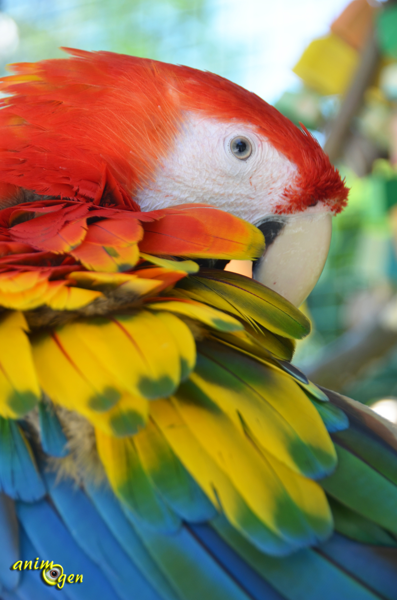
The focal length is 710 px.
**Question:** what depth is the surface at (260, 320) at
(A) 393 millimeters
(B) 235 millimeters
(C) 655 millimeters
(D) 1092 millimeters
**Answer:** A

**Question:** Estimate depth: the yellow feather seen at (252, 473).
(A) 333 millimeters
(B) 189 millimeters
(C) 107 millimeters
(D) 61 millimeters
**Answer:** A

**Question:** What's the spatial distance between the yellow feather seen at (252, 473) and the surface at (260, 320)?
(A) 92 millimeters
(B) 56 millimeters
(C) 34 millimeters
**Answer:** A

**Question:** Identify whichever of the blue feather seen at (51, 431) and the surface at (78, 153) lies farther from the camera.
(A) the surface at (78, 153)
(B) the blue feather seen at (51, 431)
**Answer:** A

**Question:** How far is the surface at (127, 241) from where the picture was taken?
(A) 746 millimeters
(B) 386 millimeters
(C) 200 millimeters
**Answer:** B

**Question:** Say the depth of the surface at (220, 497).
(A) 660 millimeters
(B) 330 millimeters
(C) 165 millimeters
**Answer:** B

